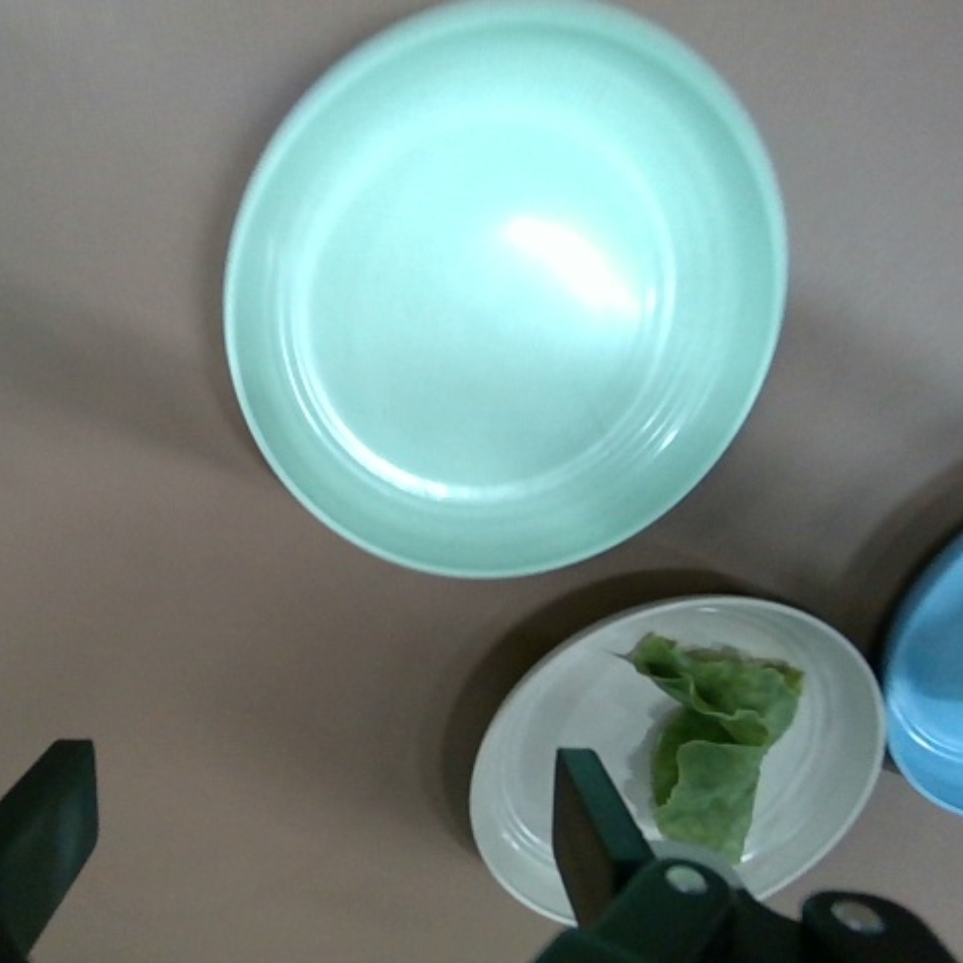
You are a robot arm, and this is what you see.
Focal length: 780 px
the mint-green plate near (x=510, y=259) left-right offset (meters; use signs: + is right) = +0.06
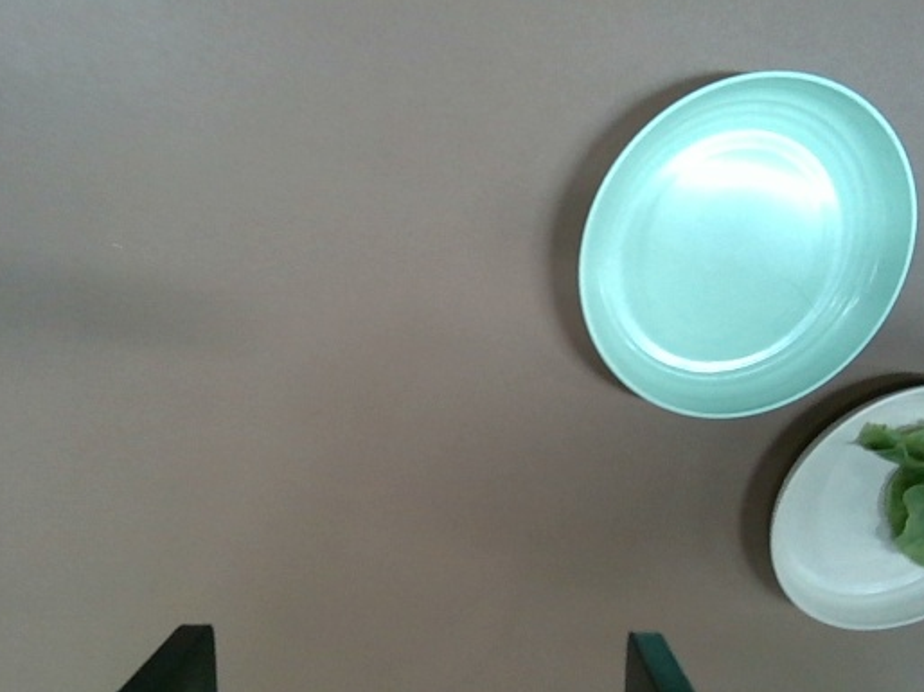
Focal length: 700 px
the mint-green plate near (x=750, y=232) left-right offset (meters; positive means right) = +0.18
